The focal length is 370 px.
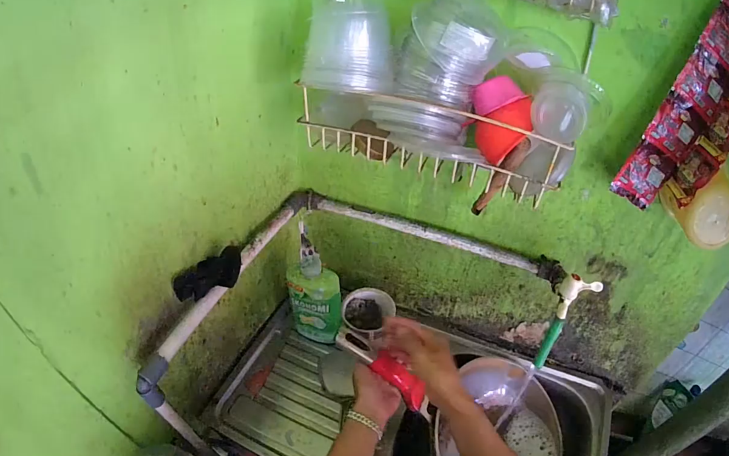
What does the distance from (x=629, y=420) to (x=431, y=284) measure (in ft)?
2.424

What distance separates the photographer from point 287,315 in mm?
745

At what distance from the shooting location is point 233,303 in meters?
0.611

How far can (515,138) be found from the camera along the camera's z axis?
1.261 feet

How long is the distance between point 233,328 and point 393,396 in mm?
327

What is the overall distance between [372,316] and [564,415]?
0.466 m

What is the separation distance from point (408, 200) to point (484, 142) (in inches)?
8.40

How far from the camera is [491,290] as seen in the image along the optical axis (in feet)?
2.145

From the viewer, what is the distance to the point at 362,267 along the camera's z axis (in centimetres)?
76.6

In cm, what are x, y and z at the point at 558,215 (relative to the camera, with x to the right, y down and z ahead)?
(29.4, -2.7, 51.3)

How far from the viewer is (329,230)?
739 mm

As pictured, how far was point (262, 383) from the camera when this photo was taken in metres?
0.638

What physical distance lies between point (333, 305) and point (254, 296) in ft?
0.542

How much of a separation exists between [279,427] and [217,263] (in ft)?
1.037

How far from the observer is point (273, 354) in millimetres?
684

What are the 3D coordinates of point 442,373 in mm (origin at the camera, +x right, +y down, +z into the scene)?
(97, 177, 428)

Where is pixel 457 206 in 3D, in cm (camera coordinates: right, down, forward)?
(14.9, -3.6, 58.8)

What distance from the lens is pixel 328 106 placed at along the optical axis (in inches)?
20.26
